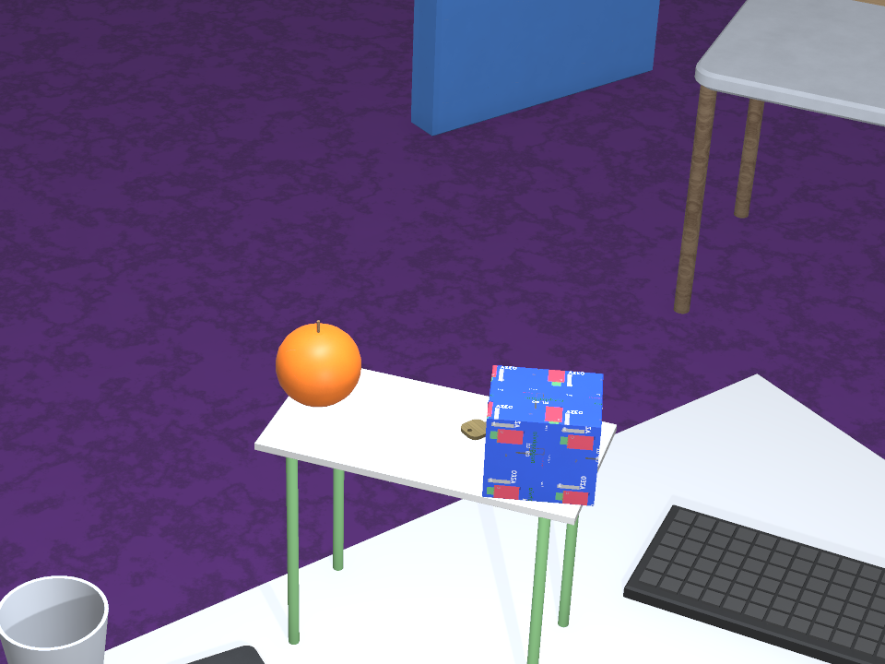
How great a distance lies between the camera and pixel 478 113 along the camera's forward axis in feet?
12.560

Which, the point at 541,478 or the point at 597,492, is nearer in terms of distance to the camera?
the point at 541,478

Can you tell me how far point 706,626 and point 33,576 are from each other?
129.6cm

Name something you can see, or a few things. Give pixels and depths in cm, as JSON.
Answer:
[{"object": "keyboard", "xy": [764, 587], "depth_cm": 161.0}]

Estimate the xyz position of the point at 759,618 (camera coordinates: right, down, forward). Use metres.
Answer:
(0.268, 0.242, 1.577)

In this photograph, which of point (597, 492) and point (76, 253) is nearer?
point (597, 492)

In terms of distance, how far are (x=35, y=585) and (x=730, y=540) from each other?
613mm

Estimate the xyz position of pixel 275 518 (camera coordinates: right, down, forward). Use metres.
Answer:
(-0.246, 0.274, 2.735)

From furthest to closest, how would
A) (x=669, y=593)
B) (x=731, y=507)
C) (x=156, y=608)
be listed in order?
(x=156, y=608) > (x=731, y=507) > (x=669, y=593)

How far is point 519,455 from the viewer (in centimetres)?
136.9

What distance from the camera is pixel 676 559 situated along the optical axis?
1.638 metres

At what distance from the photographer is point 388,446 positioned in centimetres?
144.3

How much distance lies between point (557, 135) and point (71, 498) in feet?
4.801

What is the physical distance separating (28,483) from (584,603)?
1.389 metres

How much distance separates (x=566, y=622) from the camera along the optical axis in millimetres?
1582

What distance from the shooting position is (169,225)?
3.445 meters

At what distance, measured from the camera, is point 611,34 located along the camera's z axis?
3953mm

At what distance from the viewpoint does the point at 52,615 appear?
148.0cm
